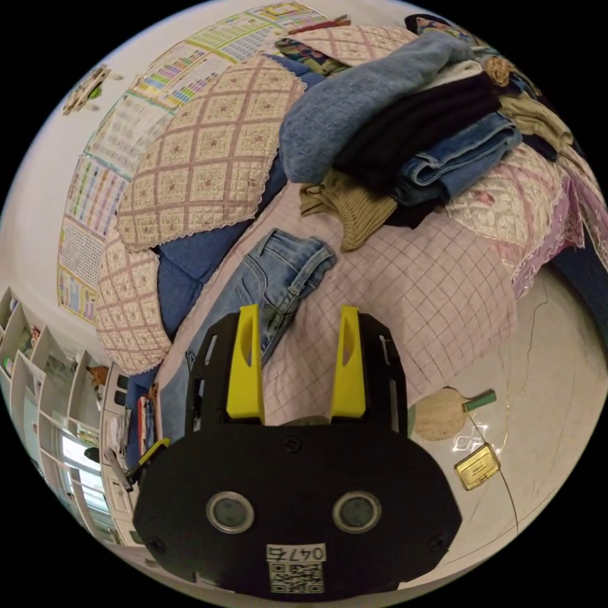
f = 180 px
Which one's nearer, point (259, 168) or point (322, 402)?
=> point (322, 402)
Which one's nearer, point (389, 302) or point (301, 260)?
=> point (389, 302)
Which one's nearer, point (401, 337) or point (178, 201)?
=> point (401, 337)
Tell me the distance from the viewpoint to point (343, 199). Write numbers in words.
=> nine inches
